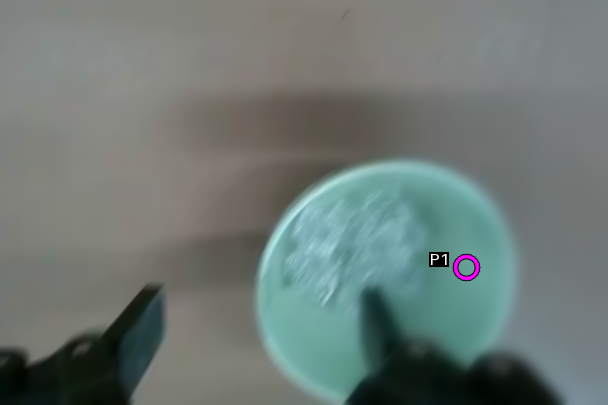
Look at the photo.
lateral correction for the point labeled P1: 10.2 cm to the right
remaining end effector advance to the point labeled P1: 4.8 cm
